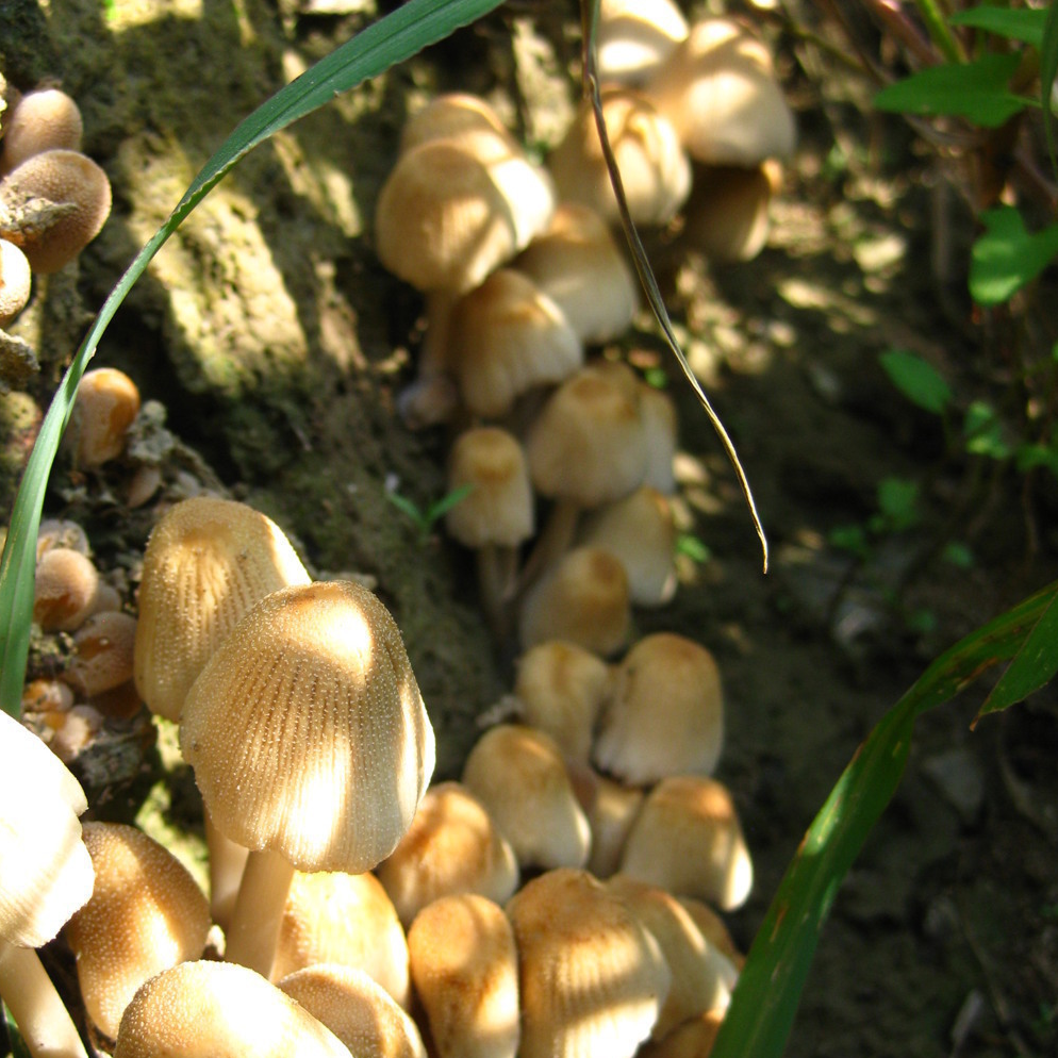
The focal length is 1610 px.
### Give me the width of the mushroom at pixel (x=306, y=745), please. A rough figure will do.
1 inch

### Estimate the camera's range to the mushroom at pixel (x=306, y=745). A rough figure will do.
Somewhere near 6 inches.

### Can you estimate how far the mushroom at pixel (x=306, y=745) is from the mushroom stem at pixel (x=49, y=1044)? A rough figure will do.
Looks like 2 inches.

